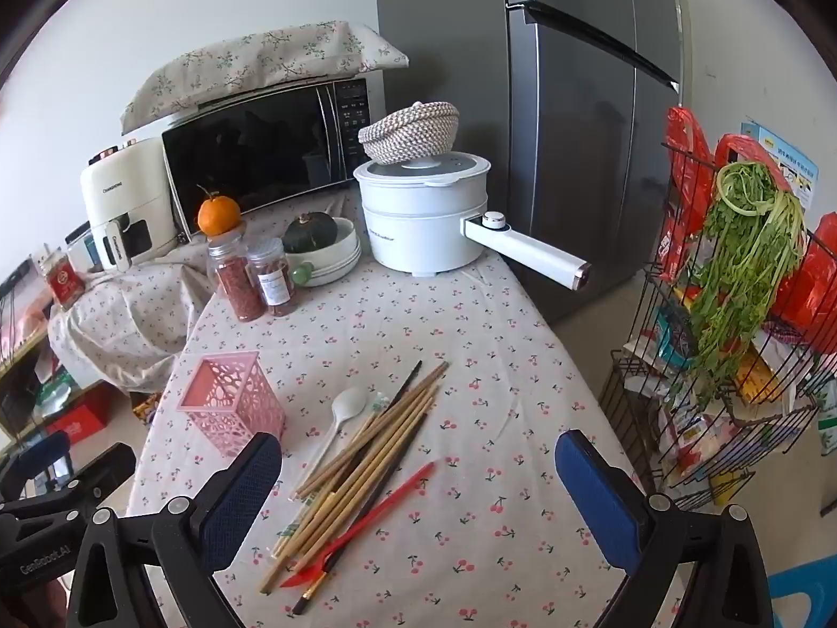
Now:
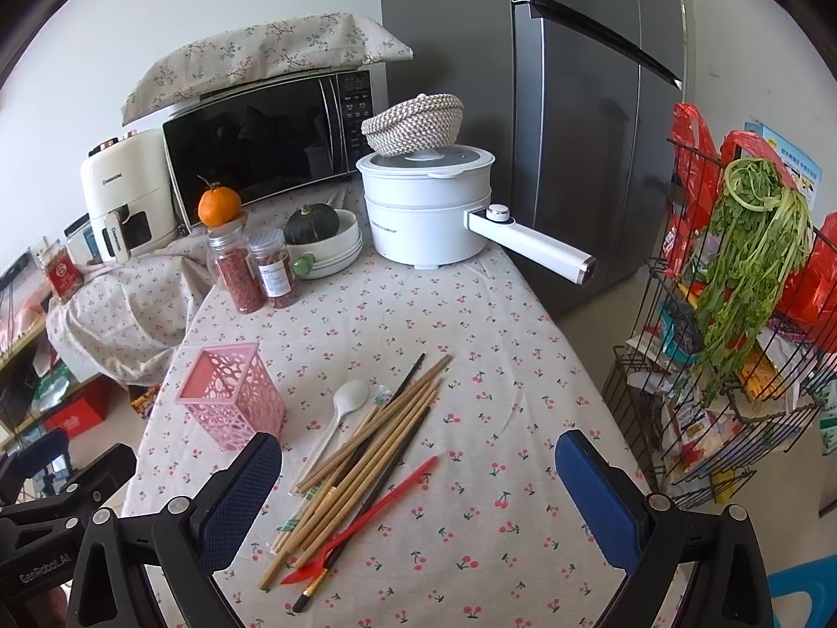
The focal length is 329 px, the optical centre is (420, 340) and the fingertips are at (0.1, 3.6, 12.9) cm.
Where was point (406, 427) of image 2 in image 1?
[403, 433]
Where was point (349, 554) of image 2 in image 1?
[347, 558]
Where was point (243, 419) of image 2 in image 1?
[244, 427]
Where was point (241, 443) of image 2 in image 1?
[241, 447]
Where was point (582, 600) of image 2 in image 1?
[578, 602]
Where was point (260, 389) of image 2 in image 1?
[260, 397]
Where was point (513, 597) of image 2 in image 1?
[508, 600]
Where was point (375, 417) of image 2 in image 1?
[373, 424]
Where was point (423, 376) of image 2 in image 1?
[420, 383]
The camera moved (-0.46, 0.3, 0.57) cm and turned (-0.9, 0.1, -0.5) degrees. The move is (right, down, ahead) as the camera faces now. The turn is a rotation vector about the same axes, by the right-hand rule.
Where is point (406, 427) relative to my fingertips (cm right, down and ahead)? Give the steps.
In image 1: (403, 433)
Lens distortion: small
Corrected for the turn = (403, 433) rotated by (0.9, -0.1, 0.5) degrees = (402, 427)
Shift in x = 402 - 406 = -4 px, too small to triangulate
Depth by eye ≈ 32.8 cm
Right of the camera ≈ -1.5 cm
Down from the camera ≈ 8.9 cm
Offset = (right, down, depth) - fingertips = (-1.5, 8.9, 32.8) - (0.1, 3.6, 12.9) = (-1.6, 5.3, 19.9) cm
Is that point where the fingertips would close? no
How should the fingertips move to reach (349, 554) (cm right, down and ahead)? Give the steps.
In image 1: (347, 558)
Lens distortion: too large to triangulate
Depth by eye ≈ 23.2 cm
Right of the camera ≈ -6.1 cm
Down from the camera ≈ 18.3 cm
Offset = (right, down, depth) - fingertips = (-6.1, 18.3, 23.2) - (0.1, 3.6, 12.9) = (-6.2, 14.7, 10.3) cm
Is that point where the fingertips would close? no
